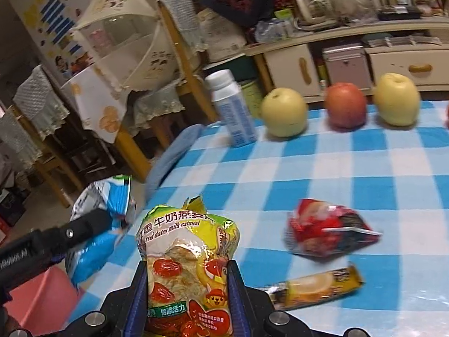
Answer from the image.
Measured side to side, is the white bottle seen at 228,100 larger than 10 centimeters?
Nope

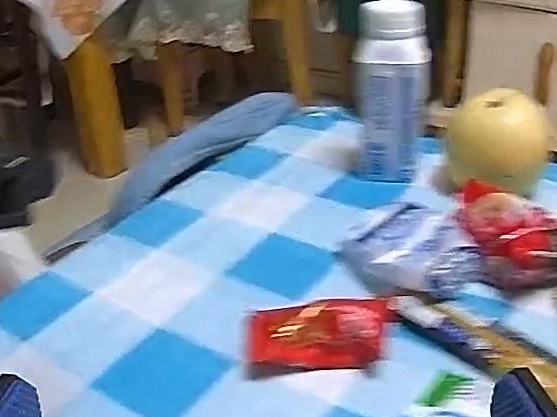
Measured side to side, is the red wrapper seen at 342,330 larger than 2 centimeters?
Yep

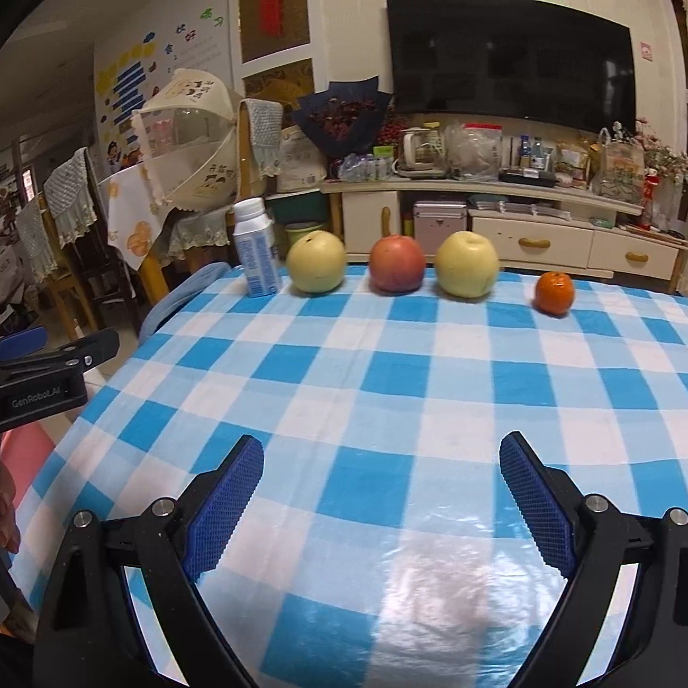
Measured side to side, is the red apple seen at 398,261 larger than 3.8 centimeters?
Yep

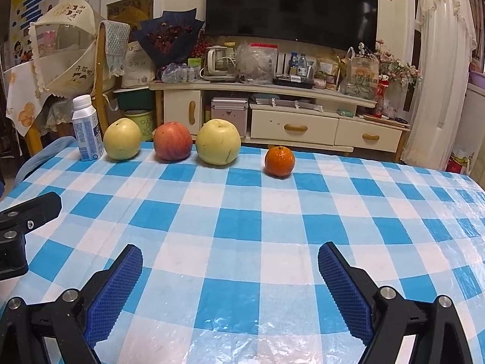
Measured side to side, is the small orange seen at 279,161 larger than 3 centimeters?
Yep

